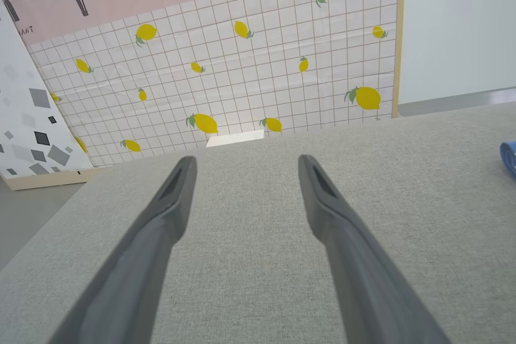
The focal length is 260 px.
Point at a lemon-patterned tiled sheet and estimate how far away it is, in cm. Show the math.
Position in the image: (264, 56)
Opposite edges: (53, 93), (395, 37)
Apparent size = sqrt((395 - 53)^2 + (93 - 37)^2) = 347 px
Actual size ≈ 123.3 cm
Depth = focal length * actual size / apparent size = 260 * 123.3 / 347 = 92.4 cm
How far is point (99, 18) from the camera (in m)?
0.83
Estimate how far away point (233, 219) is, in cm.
28.2
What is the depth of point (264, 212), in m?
0.28
